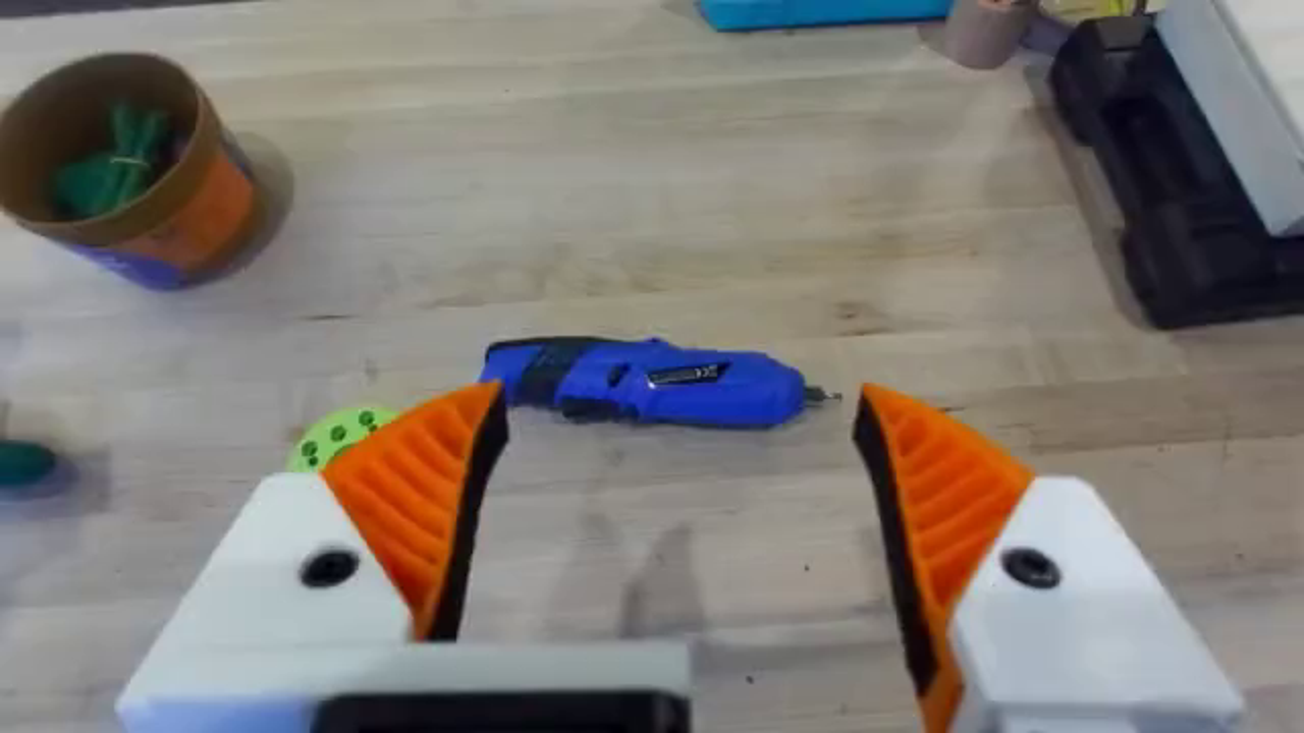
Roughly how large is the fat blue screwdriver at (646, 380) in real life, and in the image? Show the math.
True size ≈ 21.9 cm
Edge pixels: (481, 373), (821, 389)
Size in pixels = √((821 − 481)² + (389 − 373)²) = 340 px
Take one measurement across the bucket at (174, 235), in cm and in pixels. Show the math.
True size ≈ 13.9 cm
Edge pixels: (87, 256), (180, 68)
Size in pixels = √((180 − 87)² + (256 − 68)²) = 210 px
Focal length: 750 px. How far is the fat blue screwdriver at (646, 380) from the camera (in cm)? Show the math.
Depth = focal length × true size / size in pixels = 750 × 21.9 / 340 = 48.3 cm
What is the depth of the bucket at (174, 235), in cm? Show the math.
Depth = focal length × true size / size in pixels = 750 × 13.9 / 210 = 49.6 cm
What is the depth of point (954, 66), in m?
0.60
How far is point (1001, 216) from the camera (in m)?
0.55
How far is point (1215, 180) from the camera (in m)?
0.49
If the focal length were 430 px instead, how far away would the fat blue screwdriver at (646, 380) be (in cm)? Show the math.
Depth = focal length × true size / size in pixels = 430 × 21.9 / 340 = 27.7 cm
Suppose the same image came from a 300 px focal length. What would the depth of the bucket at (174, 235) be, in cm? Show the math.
Depth = focal length × true size / size in pixels = 300 × 13.9 / 210 = 19.9 cm
